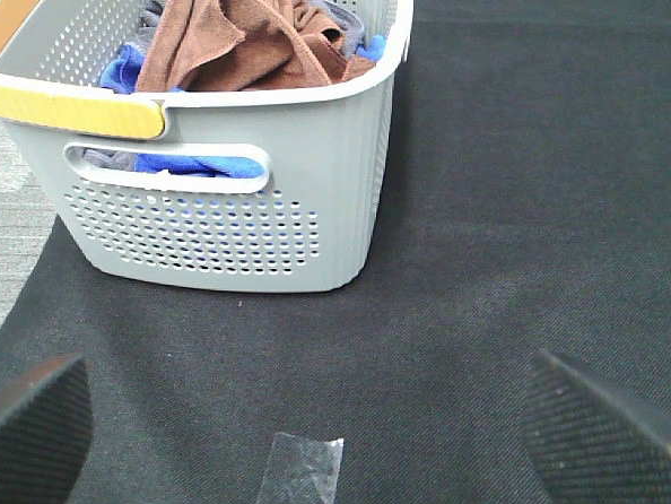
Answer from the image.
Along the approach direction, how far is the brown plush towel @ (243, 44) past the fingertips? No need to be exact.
Close to 38 centimeters.
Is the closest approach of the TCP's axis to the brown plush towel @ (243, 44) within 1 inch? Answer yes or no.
No
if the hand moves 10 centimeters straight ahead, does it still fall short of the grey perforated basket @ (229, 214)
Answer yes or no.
Yes
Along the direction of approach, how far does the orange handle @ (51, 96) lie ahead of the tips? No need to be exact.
About 20 centimeters.
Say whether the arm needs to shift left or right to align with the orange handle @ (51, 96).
It's left for the orange handle @ (51, 96).
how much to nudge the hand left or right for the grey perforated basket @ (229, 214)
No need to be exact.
Around 5 centimeters left.
